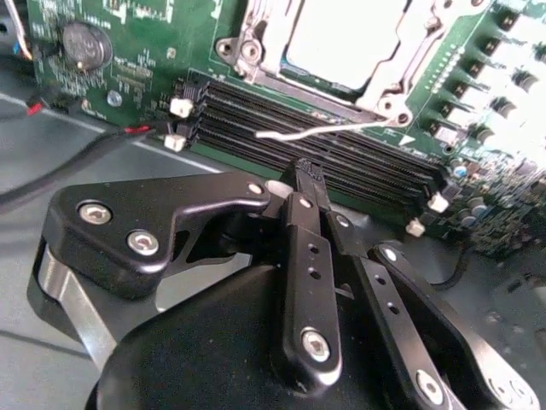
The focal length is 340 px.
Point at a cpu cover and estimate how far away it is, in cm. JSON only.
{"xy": [275, 53], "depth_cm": 15.3}
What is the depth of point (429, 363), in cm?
7.1
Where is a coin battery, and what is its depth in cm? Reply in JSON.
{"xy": [86, 44], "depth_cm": 16.2}
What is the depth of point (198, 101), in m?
0.166
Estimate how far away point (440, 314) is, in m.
0.095
